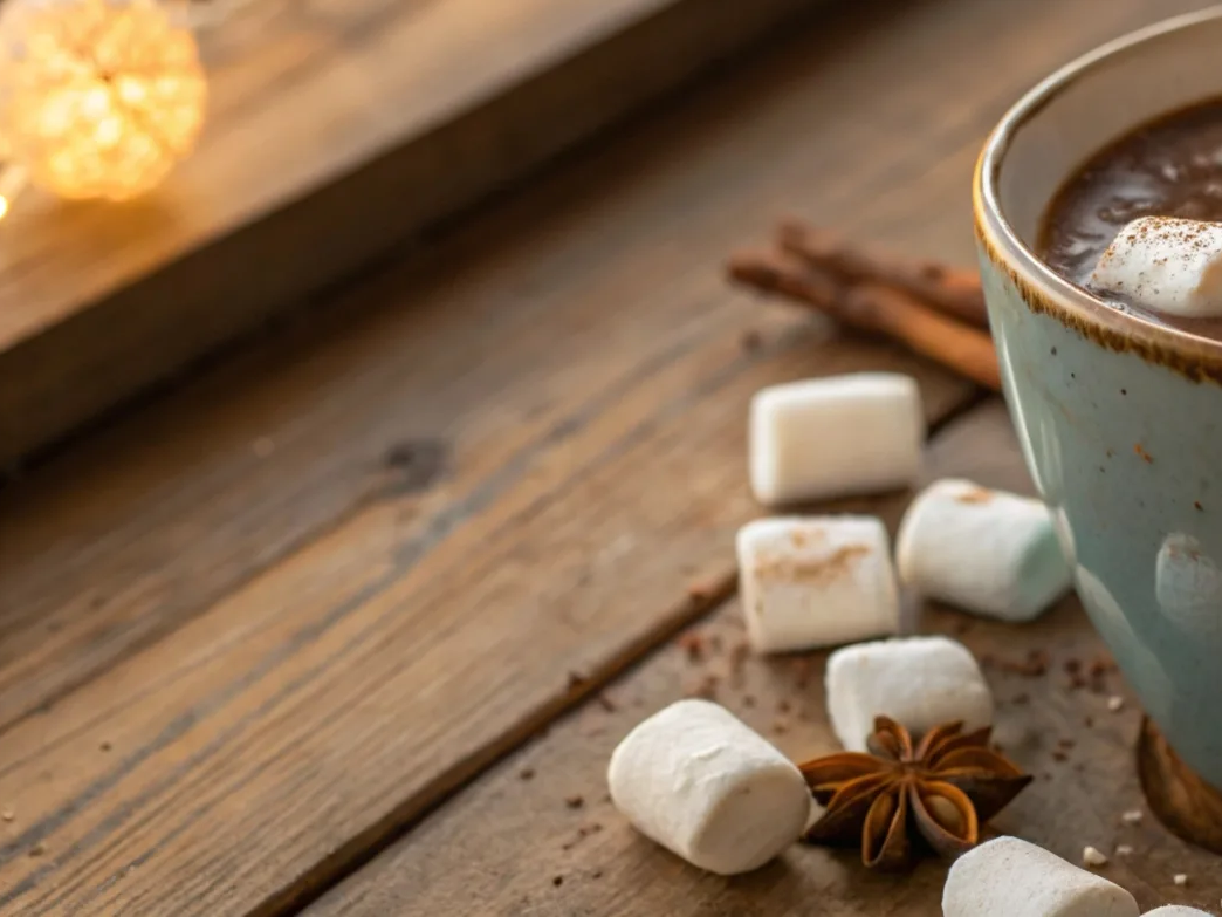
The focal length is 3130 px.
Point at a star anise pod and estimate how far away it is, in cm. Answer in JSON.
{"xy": [911, 792], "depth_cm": 36.2}
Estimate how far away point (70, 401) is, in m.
0.46
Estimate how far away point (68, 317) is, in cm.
45.0
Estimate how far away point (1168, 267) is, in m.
0.34
